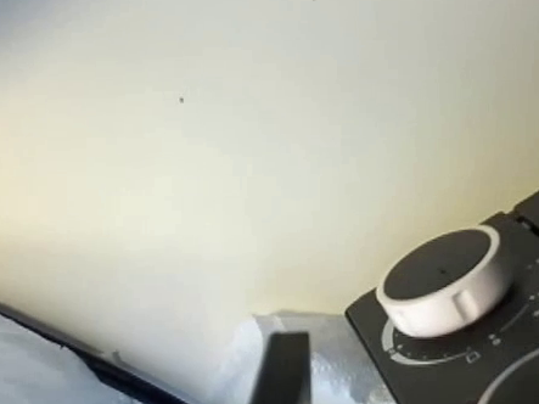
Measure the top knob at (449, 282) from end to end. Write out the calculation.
Physical size ≈ 3.8 cm
Endpoints: (387, 313), (502, 256)
Size in the image = √((502 - 387)² + (313 - 256)²) = 128 px
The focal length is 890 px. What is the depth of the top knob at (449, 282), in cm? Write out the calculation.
Distance = focal length × physical size / size in the image = 890 × 3.8 / 128 = 26.4 cm
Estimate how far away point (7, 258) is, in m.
0.314
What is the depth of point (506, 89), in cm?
32.8
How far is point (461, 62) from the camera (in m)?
0.323
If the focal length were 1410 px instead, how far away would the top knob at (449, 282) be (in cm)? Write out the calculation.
Distance = focal length × physical size / size in the image = 1410 × 3.8 / 128 = 41.9 cm
